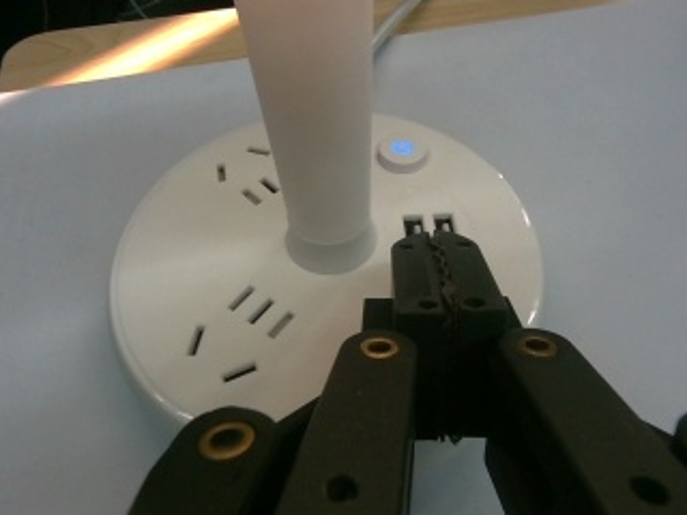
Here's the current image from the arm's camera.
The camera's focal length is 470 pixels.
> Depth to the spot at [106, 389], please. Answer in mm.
142 mm
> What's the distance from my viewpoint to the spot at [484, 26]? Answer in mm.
251 mm
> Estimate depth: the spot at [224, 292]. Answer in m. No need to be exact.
0.12 m
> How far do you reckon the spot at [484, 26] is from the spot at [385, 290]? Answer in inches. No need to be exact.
8 in
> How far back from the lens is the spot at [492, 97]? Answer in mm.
213 mm
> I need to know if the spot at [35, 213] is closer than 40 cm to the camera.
yep
